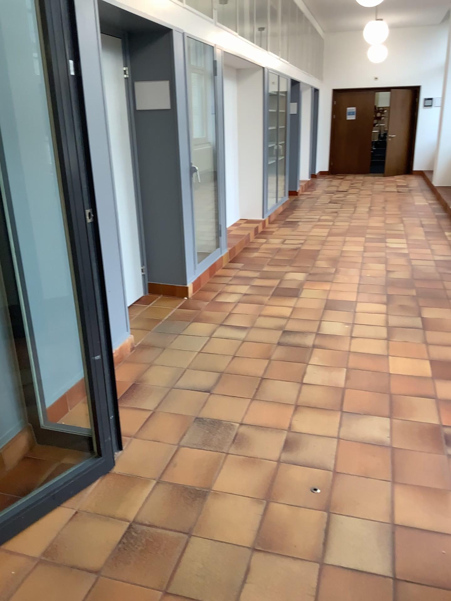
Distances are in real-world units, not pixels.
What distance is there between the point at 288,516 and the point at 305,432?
0.59 meters

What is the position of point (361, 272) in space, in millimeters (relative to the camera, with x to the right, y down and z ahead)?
(1358, -214, 4938)

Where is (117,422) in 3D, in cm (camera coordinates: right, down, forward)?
(-55, 66, 257)

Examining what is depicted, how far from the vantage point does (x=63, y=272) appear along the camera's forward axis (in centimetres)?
267

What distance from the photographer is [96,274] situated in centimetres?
212

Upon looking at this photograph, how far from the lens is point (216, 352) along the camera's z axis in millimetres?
3422

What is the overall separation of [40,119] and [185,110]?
6.78 feet

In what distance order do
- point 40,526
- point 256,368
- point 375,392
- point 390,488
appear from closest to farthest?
point 40,526
point 390,488
point 375,392
point 256,368

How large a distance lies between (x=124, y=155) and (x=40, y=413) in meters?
2.43

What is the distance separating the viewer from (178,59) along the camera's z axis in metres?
3.92

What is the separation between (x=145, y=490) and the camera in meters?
2.14

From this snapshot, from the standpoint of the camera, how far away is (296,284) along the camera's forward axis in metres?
4.70

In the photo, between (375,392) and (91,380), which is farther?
(375,392)

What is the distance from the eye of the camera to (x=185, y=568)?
1.77 meters

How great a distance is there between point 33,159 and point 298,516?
1.93 meters

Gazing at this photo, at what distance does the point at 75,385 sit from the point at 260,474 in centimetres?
121

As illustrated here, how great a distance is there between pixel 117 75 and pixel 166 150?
2.25 feet

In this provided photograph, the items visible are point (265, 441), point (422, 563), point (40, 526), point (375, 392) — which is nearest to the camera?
point (422, 563)

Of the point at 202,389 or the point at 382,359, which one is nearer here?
the point at 202,389

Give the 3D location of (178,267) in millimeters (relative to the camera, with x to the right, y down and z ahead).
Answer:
(-409, -234, 4438)

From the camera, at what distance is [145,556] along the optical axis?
1823mm

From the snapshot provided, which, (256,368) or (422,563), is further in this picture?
(256,368)

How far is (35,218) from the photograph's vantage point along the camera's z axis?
244 cm
